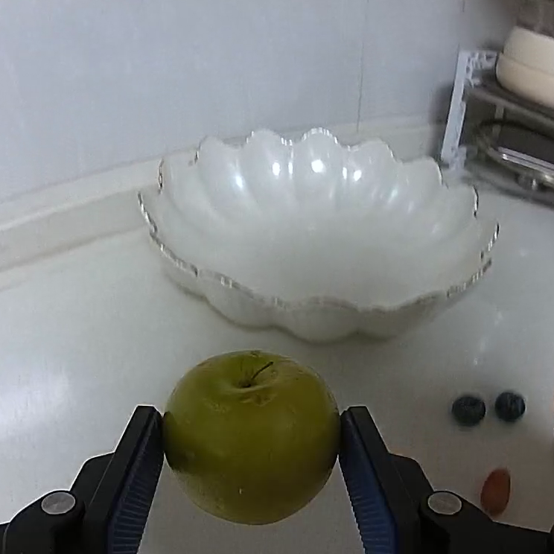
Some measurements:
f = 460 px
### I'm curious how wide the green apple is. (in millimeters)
43

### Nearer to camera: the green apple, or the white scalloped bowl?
green apple

